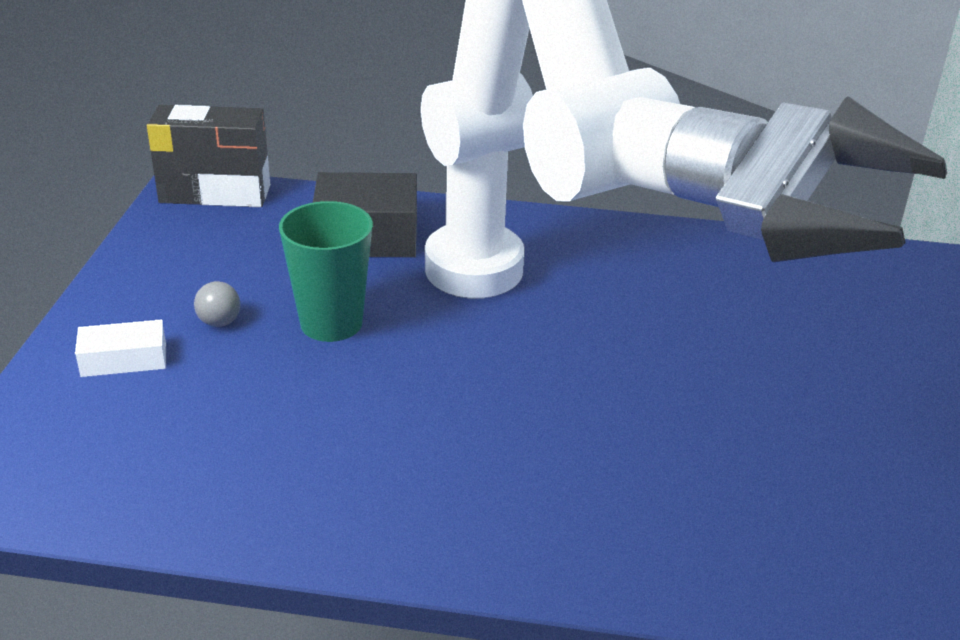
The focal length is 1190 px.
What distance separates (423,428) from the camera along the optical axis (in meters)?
1.02

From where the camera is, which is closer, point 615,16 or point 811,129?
point 811,129

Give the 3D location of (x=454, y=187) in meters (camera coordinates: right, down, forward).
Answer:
(-0.024, -0.126, 1.134)

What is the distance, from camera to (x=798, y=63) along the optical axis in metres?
3.38

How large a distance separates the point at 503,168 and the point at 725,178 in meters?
0.43

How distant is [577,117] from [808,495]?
394mm

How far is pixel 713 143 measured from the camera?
0.73m

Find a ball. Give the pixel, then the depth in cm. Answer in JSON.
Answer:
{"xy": [217, 304], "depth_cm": 110.1}

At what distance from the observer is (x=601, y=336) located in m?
1.13

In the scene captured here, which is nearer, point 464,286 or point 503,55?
point 503,55

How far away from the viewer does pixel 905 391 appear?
1.08 meters

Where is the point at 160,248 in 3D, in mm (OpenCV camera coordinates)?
(-332, -74, 1238)

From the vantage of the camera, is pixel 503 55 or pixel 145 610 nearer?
pixel 503 55

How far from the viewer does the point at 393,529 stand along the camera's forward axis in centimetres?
92.2

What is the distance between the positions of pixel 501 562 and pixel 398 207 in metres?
0.44

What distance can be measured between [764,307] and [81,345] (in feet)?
2.13

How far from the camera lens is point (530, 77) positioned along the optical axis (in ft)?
11.97

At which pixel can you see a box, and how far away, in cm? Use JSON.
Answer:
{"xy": [209, 155], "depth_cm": 127.5}

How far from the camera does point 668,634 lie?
0.85m
